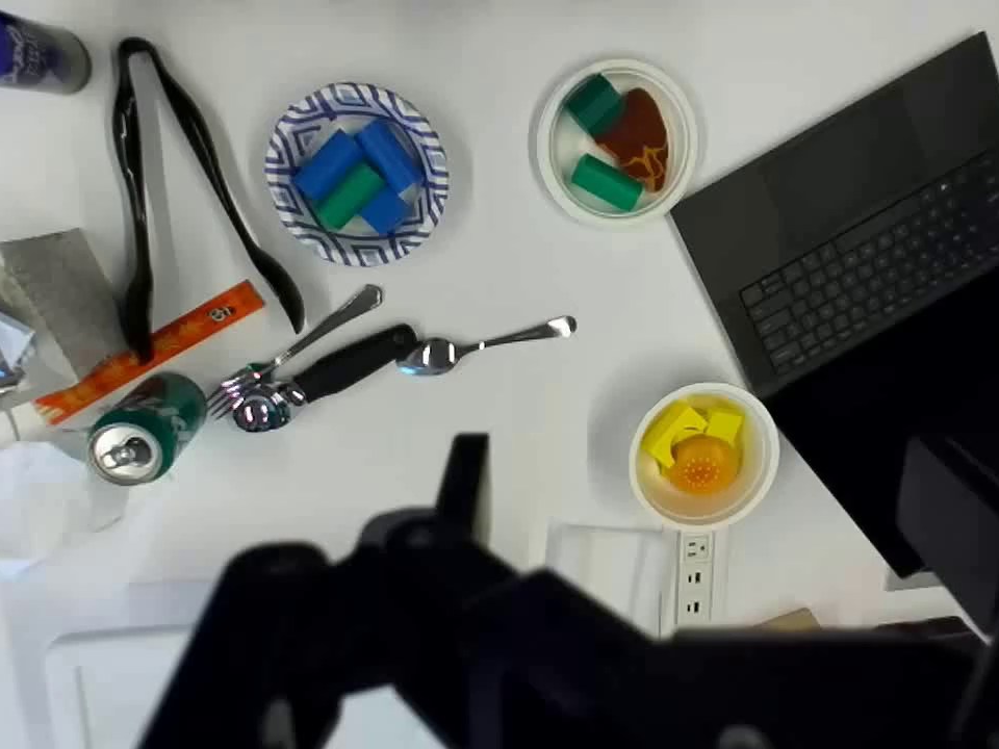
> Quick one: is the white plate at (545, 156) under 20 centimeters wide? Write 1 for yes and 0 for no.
1
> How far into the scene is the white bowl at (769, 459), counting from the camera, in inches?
About 30.9 inches.
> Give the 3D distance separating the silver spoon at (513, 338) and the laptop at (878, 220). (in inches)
About 15.2 inches.
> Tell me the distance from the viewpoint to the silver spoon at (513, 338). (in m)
About 0.744 meters.
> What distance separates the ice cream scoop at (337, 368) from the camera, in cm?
About 70.5 centimeters.
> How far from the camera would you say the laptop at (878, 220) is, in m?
About 0.769 meters.
